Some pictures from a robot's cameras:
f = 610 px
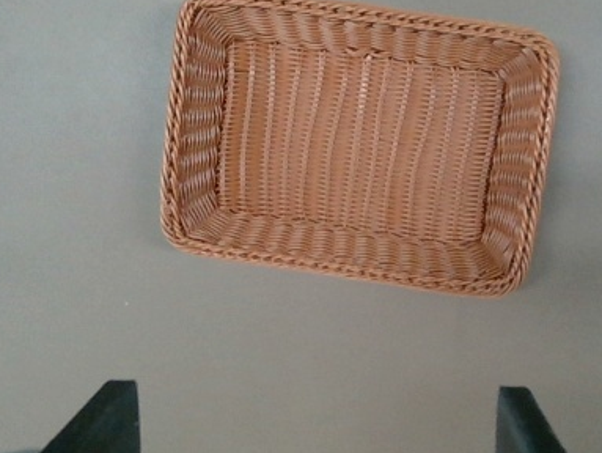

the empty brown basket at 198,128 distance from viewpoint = 591 millimetres.
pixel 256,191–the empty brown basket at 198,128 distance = 86 millimetres.
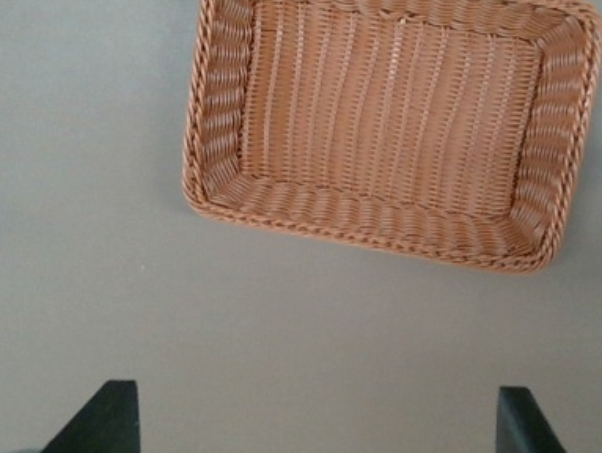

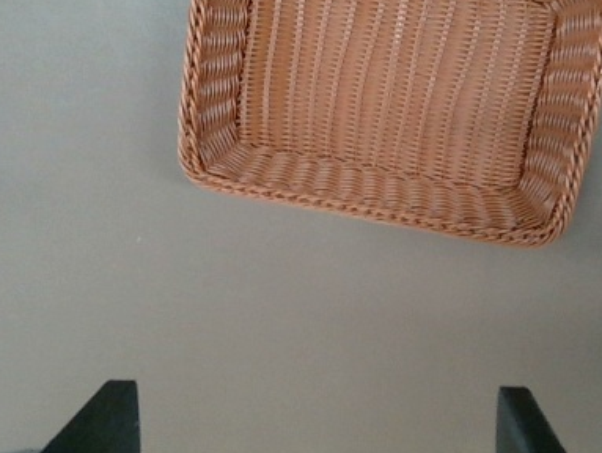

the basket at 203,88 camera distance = 528 millimetres.
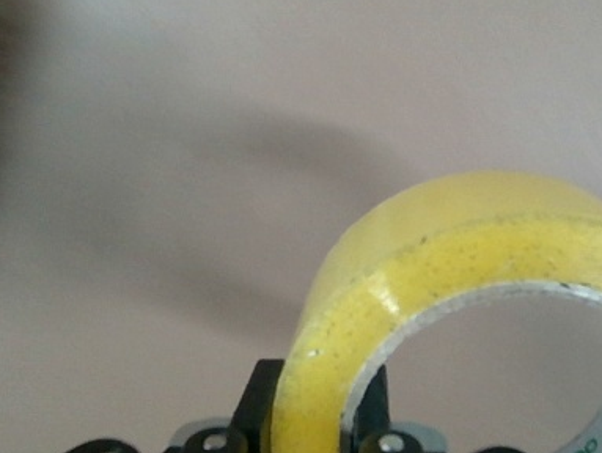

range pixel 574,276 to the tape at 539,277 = 7 millimetres.
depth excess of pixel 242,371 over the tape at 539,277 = 221 millimetres.
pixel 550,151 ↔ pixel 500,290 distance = 204 millimetres.
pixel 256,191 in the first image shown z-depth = 625 millimetres.
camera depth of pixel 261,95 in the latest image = 307 millimetres.
